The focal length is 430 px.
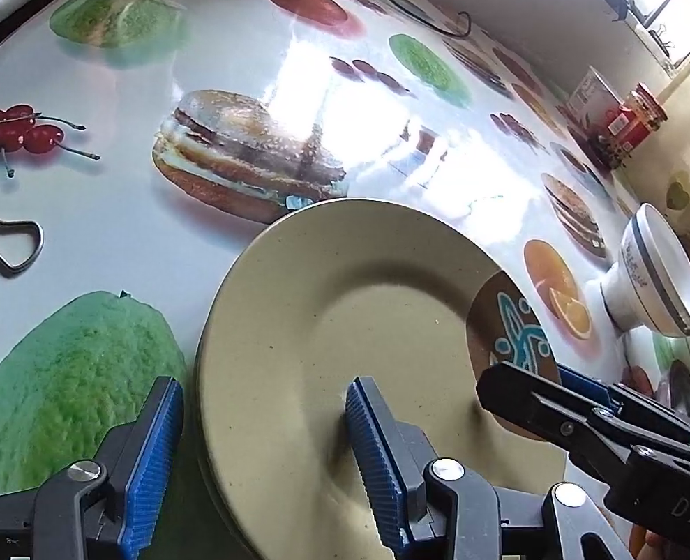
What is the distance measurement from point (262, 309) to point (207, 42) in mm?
189

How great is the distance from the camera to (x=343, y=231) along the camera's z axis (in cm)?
15.0

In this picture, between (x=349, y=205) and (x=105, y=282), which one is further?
(x=349, y=205)

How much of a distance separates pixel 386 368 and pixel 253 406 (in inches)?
2.02

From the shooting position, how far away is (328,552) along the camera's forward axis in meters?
0.096

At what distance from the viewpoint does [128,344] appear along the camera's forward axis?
0.124 m

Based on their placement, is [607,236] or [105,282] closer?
[105,282]

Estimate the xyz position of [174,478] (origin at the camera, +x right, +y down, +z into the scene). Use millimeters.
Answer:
(-49, 60, 112)

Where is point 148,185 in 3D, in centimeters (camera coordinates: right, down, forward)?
(-7.7, -3.8, 15.6)

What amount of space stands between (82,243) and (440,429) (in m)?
0.143

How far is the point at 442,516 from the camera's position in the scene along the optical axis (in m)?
0.073

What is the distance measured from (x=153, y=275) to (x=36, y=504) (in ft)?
0.318

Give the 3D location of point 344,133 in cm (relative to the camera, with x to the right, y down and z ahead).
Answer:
(0.2, -8.3, 23.4)

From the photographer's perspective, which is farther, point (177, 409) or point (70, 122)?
point (70, 122)

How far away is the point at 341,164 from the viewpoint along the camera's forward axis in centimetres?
21.8

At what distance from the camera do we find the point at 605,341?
0.283 m

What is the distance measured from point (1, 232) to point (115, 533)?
118mm

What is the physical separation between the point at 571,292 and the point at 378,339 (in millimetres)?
206

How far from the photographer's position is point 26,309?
0.361ft

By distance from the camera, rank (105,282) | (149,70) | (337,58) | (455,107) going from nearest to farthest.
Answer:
(105,282) → (149,70) → (337,58) → (455,107)

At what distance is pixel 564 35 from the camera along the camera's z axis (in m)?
0.602

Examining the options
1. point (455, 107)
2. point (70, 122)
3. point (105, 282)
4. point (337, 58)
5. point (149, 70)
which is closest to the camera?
point (105, 282)

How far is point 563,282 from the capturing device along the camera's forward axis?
0.924 ft
